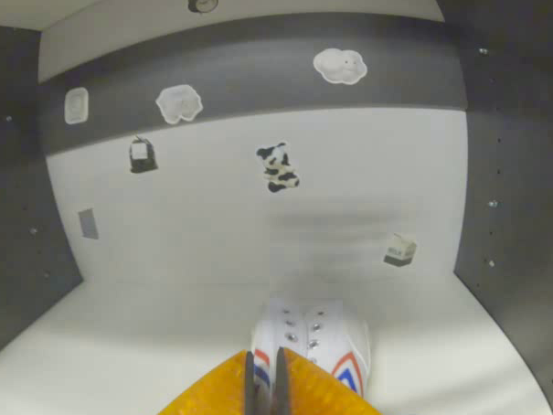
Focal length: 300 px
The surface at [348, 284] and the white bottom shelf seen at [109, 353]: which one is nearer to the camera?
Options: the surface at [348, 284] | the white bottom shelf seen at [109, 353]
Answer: the white bottom shelf seen at [109, 353]
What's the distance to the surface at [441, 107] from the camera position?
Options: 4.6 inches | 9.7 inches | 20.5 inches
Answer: 9.7 inches
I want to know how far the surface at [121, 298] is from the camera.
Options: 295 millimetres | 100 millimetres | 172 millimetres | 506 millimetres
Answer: 295 millimetres
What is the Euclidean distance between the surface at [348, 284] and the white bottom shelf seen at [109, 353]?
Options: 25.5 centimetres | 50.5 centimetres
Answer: 25.5 centimetres
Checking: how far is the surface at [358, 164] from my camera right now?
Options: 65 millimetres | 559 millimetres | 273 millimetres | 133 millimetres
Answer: 273 millimetres
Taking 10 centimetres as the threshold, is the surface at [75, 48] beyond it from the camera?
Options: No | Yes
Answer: Yes
